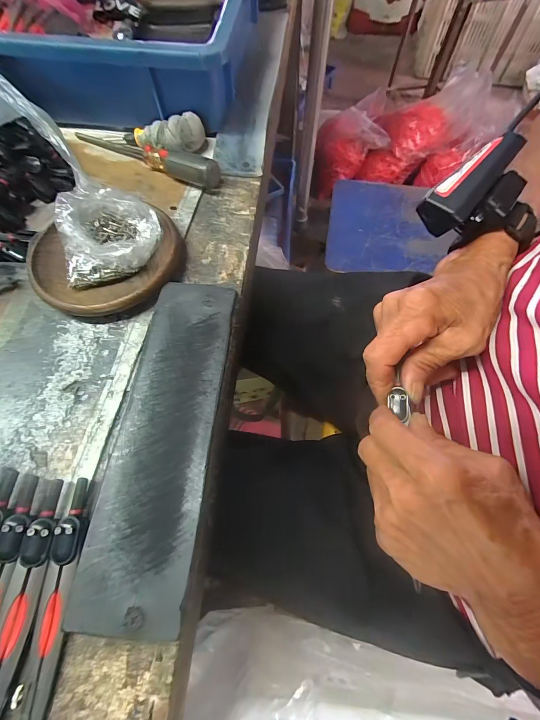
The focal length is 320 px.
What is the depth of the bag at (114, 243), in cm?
25.2
